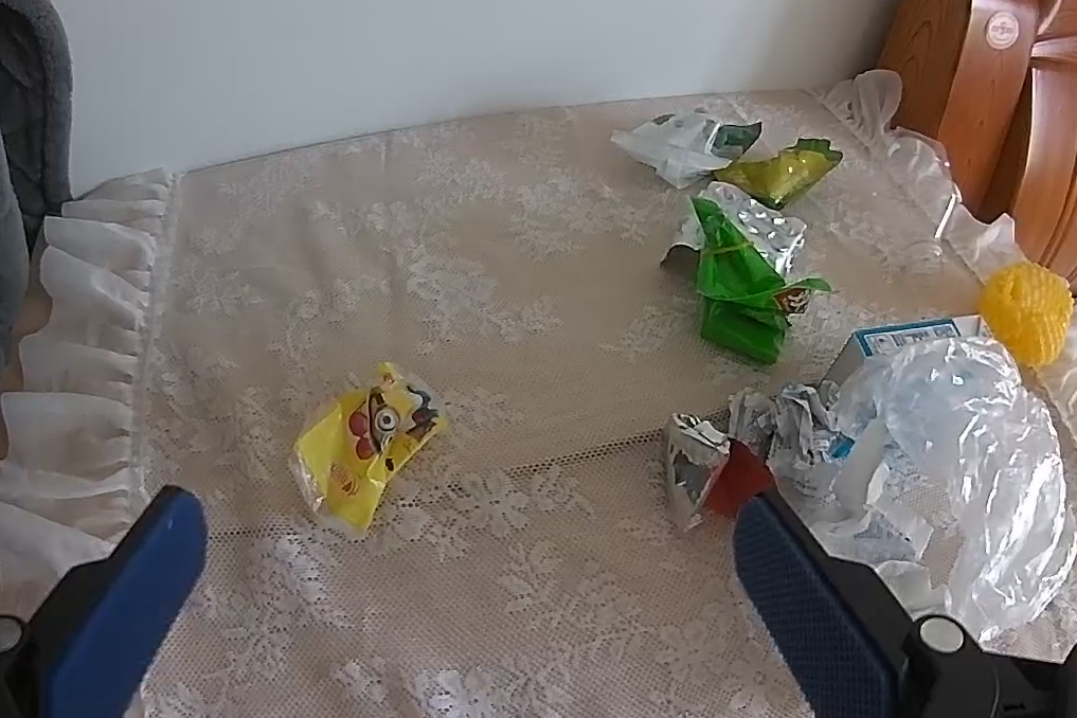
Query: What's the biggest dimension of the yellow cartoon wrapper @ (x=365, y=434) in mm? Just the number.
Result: 75
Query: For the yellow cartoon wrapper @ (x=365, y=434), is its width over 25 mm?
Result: Yes.
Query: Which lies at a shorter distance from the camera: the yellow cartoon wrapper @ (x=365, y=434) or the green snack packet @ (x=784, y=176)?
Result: yellow cartoon wrapper
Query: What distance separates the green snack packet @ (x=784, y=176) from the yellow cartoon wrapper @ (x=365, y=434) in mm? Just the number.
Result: 332
